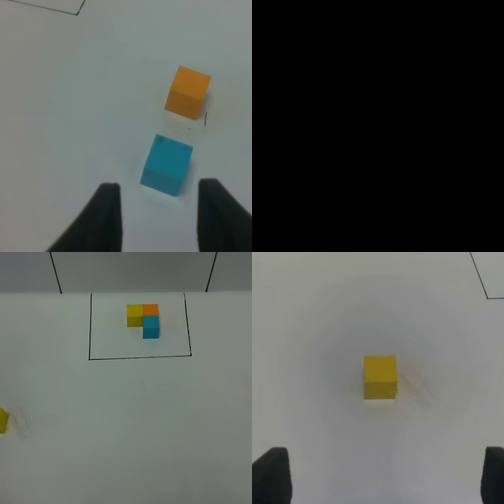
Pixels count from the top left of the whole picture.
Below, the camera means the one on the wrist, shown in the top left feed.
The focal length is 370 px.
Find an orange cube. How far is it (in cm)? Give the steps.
Position in the image: (188, 91)
Opposite edges: (180, 115), (194, 71)
Apparent span = √((194 - 180)² + (115 - 71)²) = 46 px
Real span ≈ 5.5 cm
Distance = focal length × real span / apparent span = 370 × 5.5 / 46 = 44.2 cm
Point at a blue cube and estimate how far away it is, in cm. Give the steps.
Position in the image: (167, 164)
Opposite edges: (158, 191), (176, 141)
Apparent span = √((176 - 158)² + (191 - 141)²) = 53 px
Real span ≈ 5.4 cm
Distance = focal length × real span / apparent span = 370 × 5.4 / 53 = 37.7 cm
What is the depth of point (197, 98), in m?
0.416
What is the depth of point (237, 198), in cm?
38.9
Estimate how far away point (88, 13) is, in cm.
53.8
